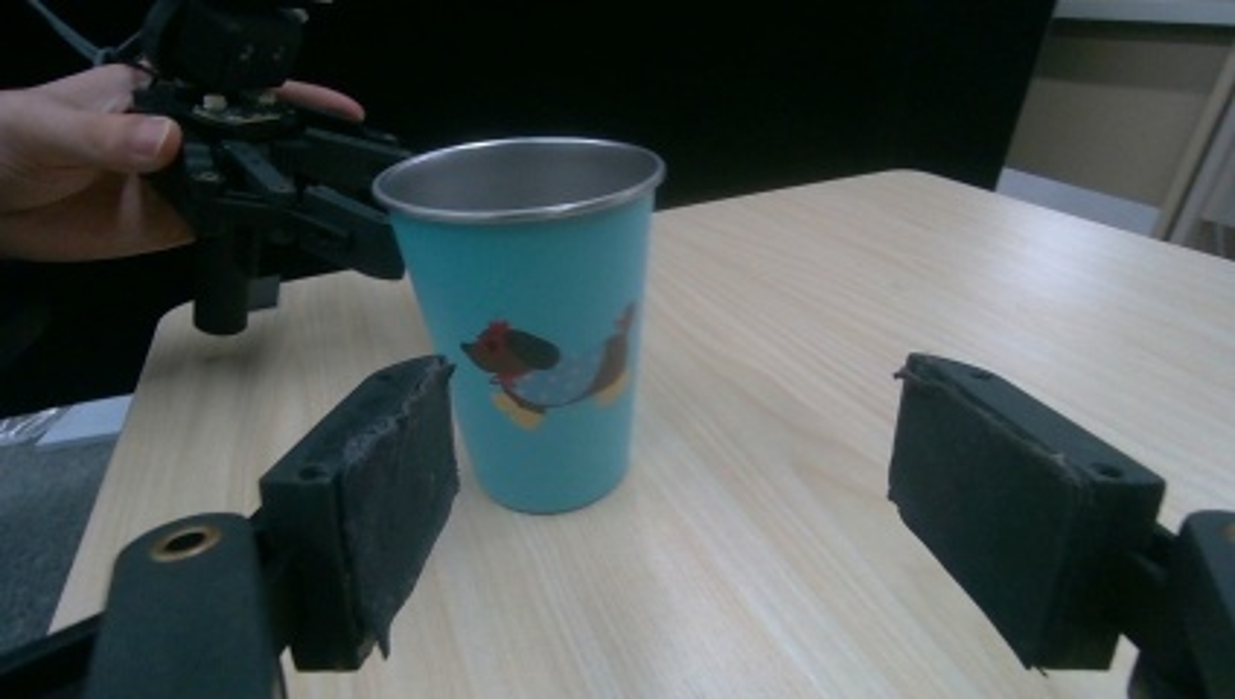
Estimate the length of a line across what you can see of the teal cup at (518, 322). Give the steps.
Actual span ≈ 12.9 cm
Endpoints: (518, 141), (518, 511)
Span in the image = 511 − 141 = 370 px
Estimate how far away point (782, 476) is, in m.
0.237
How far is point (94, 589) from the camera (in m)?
0.204
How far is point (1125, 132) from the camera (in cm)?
131.5
